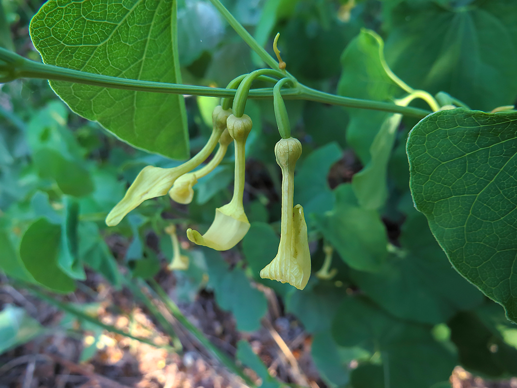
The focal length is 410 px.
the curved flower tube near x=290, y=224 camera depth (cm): 7.7
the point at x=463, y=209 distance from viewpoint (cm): 8.3
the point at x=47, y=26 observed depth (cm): 9.2
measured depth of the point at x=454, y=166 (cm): 8.2
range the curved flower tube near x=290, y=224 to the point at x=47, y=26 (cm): 7.0
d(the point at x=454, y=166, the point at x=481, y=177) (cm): 0.6
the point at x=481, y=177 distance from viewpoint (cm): 8.3
